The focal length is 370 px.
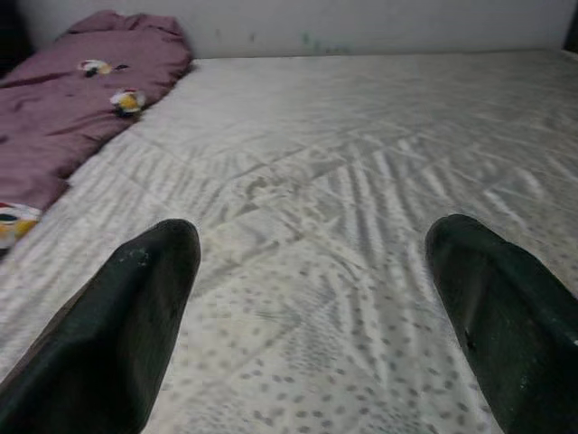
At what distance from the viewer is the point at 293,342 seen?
34.6 centimetres

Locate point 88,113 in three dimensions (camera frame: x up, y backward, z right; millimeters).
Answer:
(228, -796, -447)

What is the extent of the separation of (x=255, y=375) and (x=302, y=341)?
55 millimetres

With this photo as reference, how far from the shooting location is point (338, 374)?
31.7 centimetres

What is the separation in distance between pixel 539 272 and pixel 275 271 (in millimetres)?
365

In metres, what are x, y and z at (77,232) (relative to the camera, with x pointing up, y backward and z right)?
(-0.021, -0.504, -0.298)

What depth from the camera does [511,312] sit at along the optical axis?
0.220 feet

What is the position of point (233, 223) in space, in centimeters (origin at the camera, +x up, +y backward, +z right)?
(-0.9, -50.2, -8.0)

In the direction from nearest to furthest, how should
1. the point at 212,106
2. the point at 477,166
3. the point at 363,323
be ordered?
the point at 363,323, the point at 477,166, the point at 212,106

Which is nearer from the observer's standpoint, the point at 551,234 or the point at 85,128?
the point at 551,234

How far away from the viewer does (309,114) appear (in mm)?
819

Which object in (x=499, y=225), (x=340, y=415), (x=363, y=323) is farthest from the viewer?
(x=499, y=225)

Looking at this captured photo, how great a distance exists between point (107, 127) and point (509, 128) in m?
0.827

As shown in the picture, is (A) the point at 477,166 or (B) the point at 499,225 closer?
(B) the point at 499,225

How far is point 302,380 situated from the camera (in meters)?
0.315

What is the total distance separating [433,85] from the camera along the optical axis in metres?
0.963

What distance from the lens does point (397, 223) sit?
19.20 inches

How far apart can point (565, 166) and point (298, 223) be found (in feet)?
1.539

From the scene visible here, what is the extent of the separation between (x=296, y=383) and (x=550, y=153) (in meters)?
0.618

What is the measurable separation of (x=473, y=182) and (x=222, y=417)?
1.601ft

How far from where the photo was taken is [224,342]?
0.350 meters

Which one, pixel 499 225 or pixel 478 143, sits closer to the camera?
pixel 499 225

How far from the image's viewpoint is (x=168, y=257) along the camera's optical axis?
0.080 m
